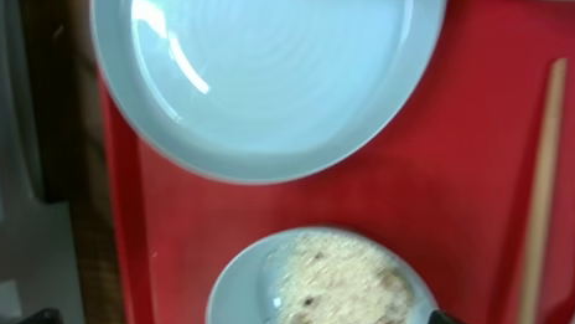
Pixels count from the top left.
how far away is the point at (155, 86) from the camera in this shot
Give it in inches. 9.5
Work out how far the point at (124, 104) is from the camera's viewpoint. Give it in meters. 0.230
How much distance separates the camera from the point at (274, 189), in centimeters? 24.5
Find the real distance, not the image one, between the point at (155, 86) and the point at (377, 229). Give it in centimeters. 15.8
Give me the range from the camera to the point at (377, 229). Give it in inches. 9.4
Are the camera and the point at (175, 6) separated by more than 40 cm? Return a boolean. false
